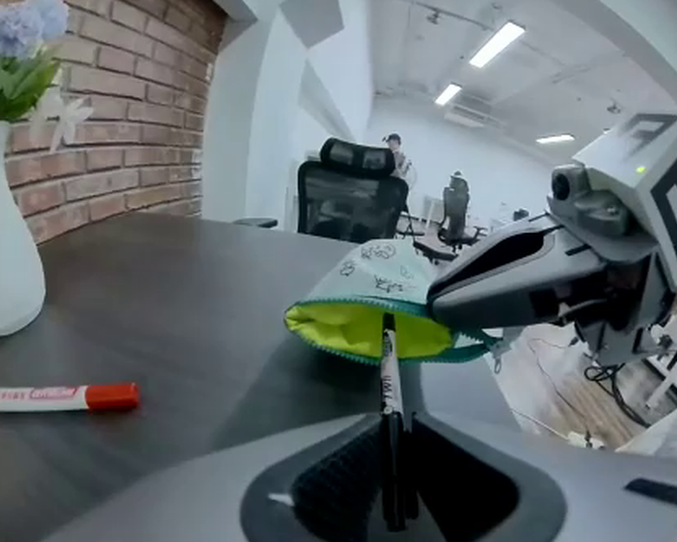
- Going by depth from the camera, is pixel (428,201) the nearer one relative to pixel (446,209)?
- no
- How far away does the mint-green pencil pouch near (358,316) sit from the point where this was shot (inches)?
- Close to 7.1 in.
- Depth-wise, which is further back, pixel (508,456) or pixel (449,225)?
- The farther one is pixel (449,225).
- Looking at this photo, what's the depth of pixel (580,415) (inches)?
- Looks like 40.1 in.
- Could you work out the distance between the mint-green pencil pouch near (358,316) and pixel (588,181) (inches)?
- About 7.2 in, straight-line.
